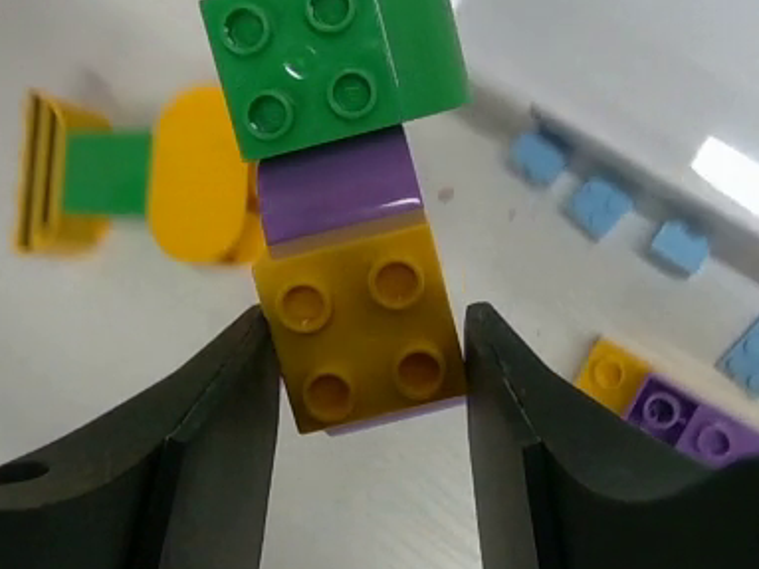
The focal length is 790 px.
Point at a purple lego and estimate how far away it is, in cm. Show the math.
Location: (347, 183)
Edge pixels: (259, 204), (412, 166)
Size in pixels = √((412 − 259)² + (204 − 166)²) = 158 px
Real size ≈ 3.0 cm
Depth = focal length × real size ÷ size in pixels = 790 × 3.0 ÷ 158 = 15.0 cm
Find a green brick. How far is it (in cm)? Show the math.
Location: (343, 50)
Edge pixels: (221, 82), (453, 22)
Size in pixels = √((453 − 221)² + (82 − 22)²) = 240 px
Real size ≈ 4.4 cm
Depth = focal length × real size ÷ size in pixels = 790 × 4.4 ÷ 240 = 14.5 cm
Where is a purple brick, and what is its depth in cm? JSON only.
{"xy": [718, 441], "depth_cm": 21.1}
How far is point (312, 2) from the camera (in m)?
0.142
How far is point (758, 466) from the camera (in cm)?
3.4
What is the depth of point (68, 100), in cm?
32.7
